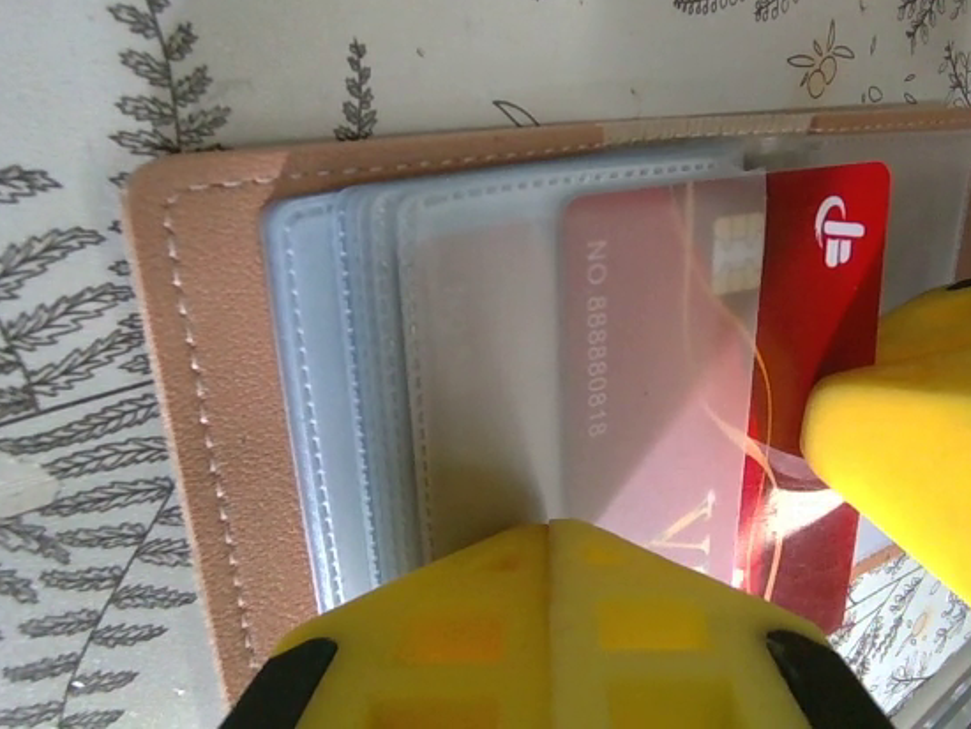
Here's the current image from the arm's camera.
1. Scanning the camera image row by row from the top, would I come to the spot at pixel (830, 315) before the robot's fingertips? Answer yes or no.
Yes.
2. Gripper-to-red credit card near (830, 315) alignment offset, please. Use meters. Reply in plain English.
Centering the claw on the red credit card near (830, 315) means moving it 0.043 m right and 0.024 m up.
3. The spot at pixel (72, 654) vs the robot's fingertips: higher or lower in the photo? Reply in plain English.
The spot at pixel (72, 654) is lower in the photo.
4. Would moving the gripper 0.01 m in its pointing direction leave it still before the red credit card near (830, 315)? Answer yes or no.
yes
